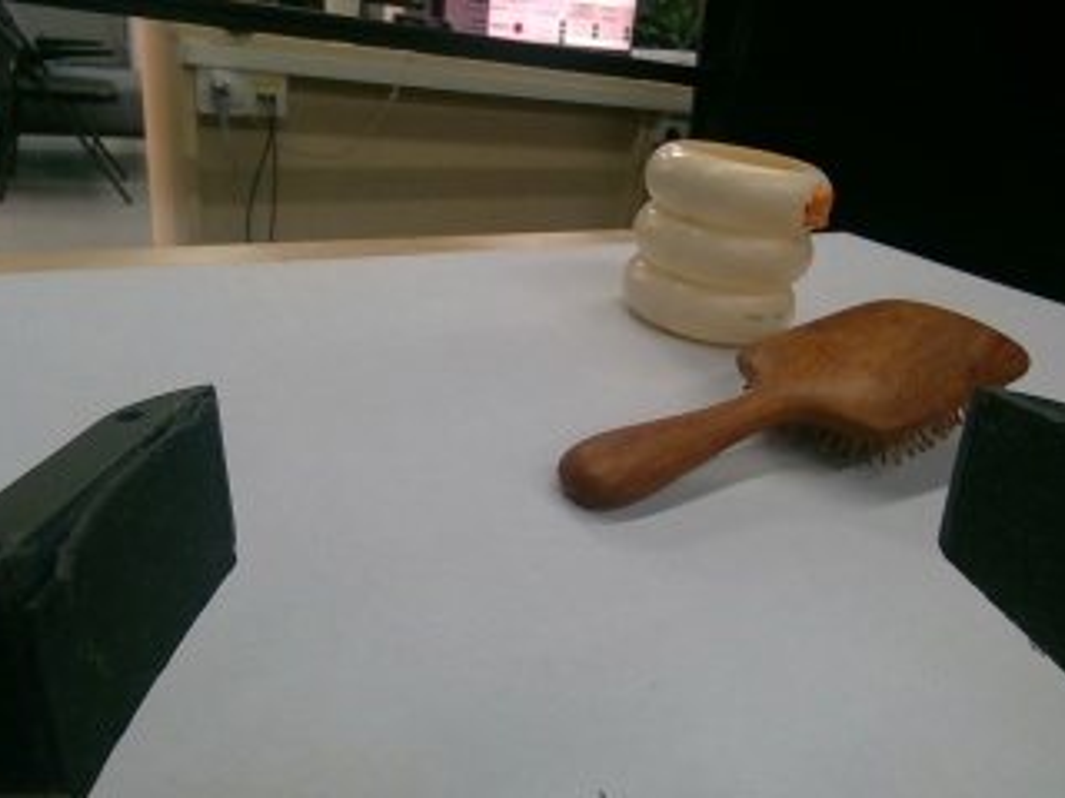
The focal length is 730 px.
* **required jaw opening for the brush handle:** 2.2 cm
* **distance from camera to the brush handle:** 25.4 cm
